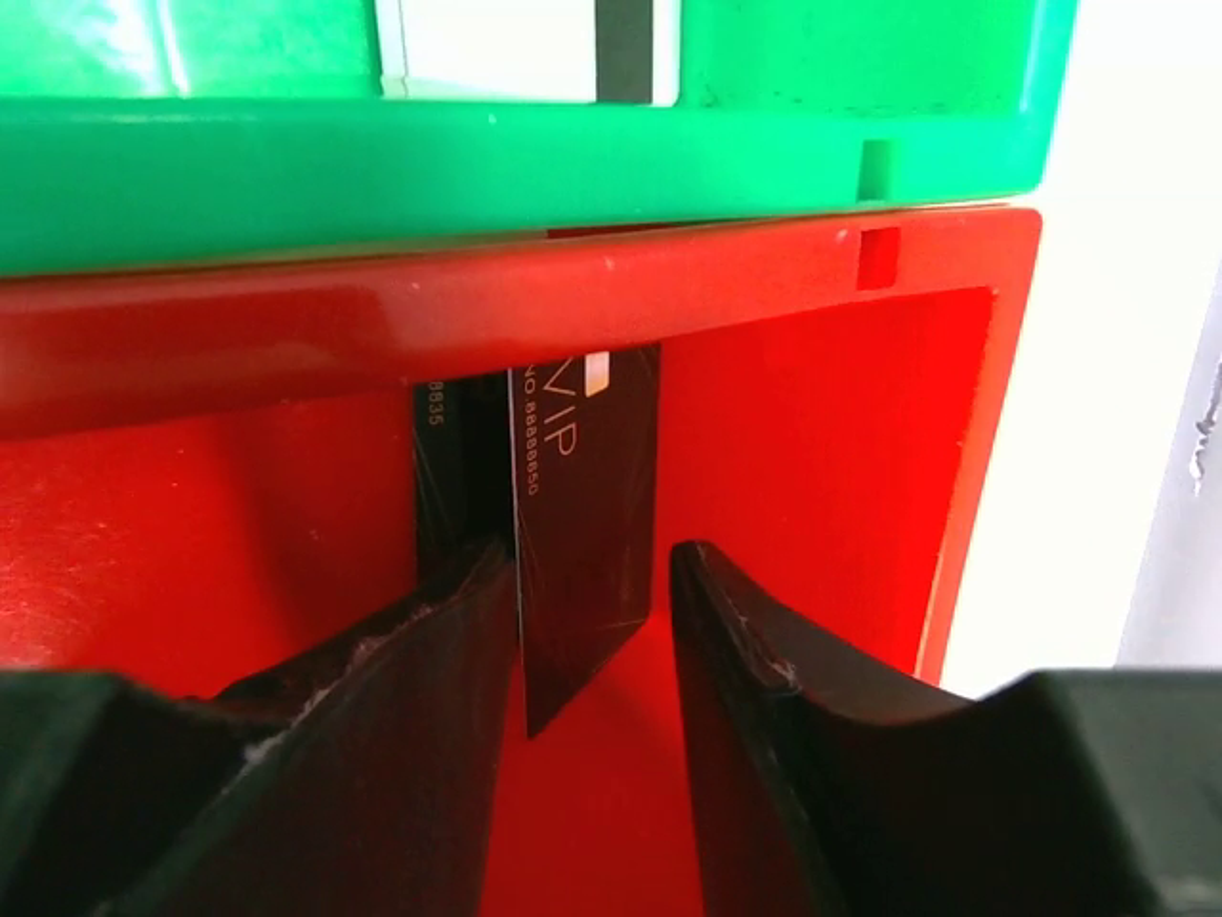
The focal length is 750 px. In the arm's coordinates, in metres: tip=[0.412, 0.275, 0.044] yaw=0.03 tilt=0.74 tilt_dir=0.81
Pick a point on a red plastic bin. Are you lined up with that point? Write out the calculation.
Red plastic bin: pixel (180, 549)
Where the gripper would land, going straight down: (585, 540)
Offset right in the picture ≈ -0.070 m
Offset up in the picture ≈ 0.009 m
Picture right, in the arm's axes = (cos(yaw), sin(yaw)) = (cos(0.03), sin(0.03)) = (1.000, 0.030)
Picture up, in the arm's axes = (-sin(yaw), cos(yaw)) = (-0.030, 1.000)
Move = offset right × picture right + offset up × picture up = -0.070 × (1.000, 0.030) + 0.009 × (-0.030, 1.000) = (-0.070, 0.007) m
New position = tip + move = (0.412, 0.275) + (-0.070, 0.007) = (0.342, 0.282) m
Distance to move = √((-0.070)² + 0.007²) = 0.070 m
Lined up (within 0.02 m)? 0.070 ≥ 0.02, so no
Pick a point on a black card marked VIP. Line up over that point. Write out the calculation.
Black card marked VIP: pixel (583, 411)
Where the gripper would land, going straight down: (585, 540)
Offset right in the picture ≈ -0.001 m
Offset up in the picture ≈ 0.028 m
Picture right, in the arm's axes = (cos(yaw), sin(yaw)) = (cos(0.03), sin(0.03)) = (1.000, 0.030)
Picture up, in the arm's axes = (-sin(yaw), cos(yaw)) = (-0.030, 1.000)
Move = offset right × picture right + offset up × picture up = -0.001 × (1.000, 0.030) + 0.028 × (-0.030, 1.000) = (-0.002, 0.028) m
New position = tip + move = (0.412, 0.275) + (-0.002, 0.028) = (0.410, 0.303) m
Distance to move = √((-0.002)² + 0.028²) = 0.028 m
Lined up to begin with (within 0.02 m)? 0.028 ≥ 0.02, so no
